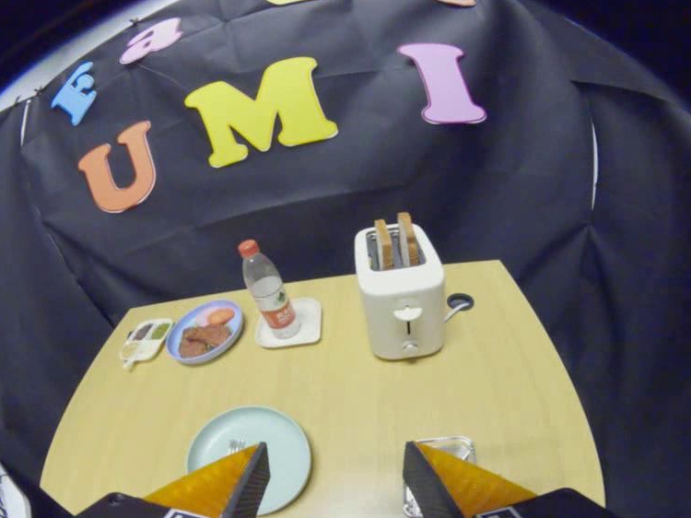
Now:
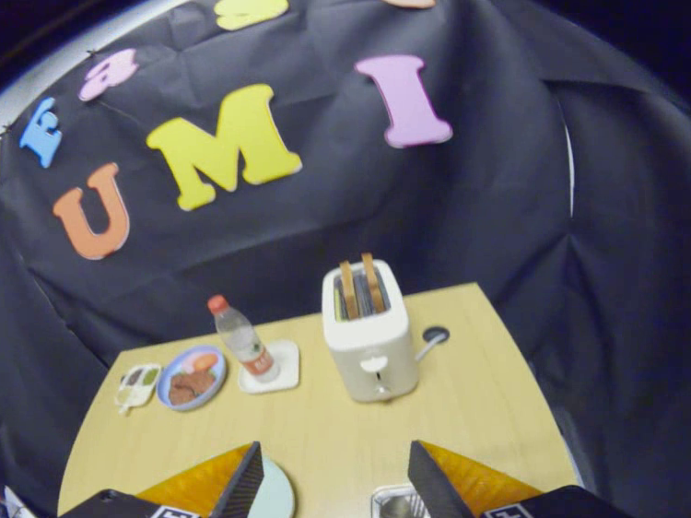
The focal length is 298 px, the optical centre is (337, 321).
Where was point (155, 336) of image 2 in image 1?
[168, 293]
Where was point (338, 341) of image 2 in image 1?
[373, 288]
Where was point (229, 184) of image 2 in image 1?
[263, 145]
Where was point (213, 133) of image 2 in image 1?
[253, 96]
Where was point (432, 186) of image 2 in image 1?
[463, 164]
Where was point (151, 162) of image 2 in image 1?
[186, 120]
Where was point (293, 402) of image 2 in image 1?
[312, 358]
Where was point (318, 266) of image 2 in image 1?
[346, 229]
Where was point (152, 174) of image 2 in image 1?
[186, 132]
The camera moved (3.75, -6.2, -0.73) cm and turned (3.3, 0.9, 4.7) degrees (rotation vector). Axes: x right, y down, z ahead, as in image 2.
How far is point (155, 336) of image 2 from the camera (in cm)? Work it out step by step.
In image 1: (168, 293)
Lens distortion: too large to triangulate
Depth ≈ 90.4 cm
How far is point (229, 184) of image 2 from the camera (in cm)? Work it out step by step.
In image 1: (263, 145)
Lens distortion: too large to triangulate
Depth ≈ 63.3 cm
